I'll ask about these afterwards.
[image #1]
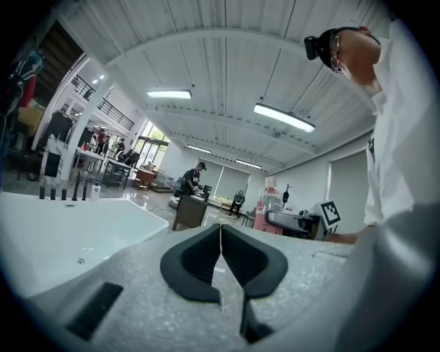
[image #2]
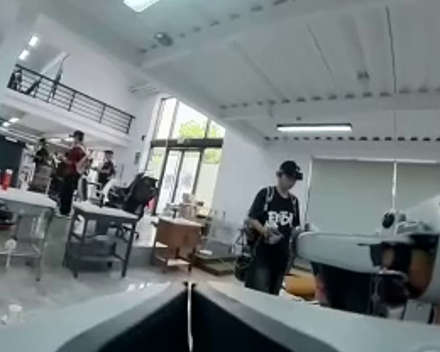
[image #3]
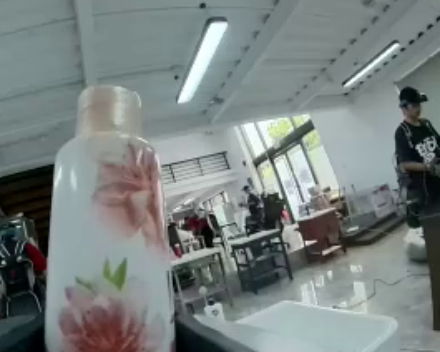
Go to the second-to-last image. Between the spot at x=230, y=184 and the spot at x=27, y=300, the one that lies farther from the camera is the spot at x=230, y=184.
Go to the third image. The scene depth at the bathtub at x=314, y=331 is 1.22m.
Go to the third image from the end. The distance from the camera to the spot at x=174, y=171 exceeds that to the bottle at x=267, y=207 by 4.98m.
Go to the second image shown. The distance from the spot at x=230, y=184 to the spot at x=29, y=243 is 3.98m.
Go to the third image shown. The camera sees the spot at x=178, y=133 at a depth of 4.11m.
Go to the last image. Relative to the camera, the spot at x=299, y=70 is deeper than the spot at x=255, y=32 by 1.32m.
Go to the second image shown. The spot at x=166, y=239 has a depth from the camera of 3.76m.
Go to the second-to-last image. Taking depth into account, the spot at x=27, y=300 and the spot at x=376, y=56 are 4.07m apart.
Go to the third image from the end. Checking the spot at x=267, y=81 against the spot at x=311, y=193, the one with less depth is the spot at x=267, y=81.
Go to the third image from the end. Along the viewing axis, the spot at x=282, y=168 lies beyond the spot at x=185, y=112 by 1.46m.
